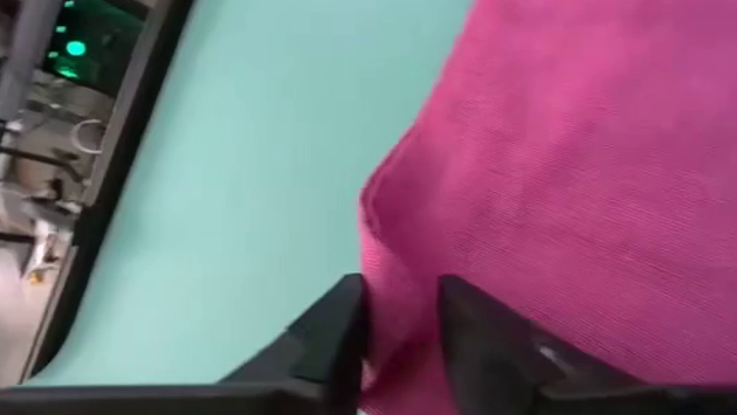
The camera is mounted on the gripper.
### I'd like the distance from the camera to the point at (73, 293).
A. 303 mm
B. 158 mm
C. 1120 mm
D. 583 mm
A

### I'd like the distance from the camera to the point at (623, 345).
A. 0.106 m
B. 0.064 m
A

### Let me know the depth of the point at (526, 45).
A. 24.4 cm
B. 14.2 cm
B

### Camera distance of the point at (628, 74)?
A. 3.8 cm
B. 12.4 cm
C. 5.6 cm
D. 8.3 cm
B

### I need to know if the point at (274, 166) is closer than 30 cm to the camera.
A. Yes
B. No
A

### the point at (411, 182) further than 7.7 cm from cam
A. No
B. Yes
B

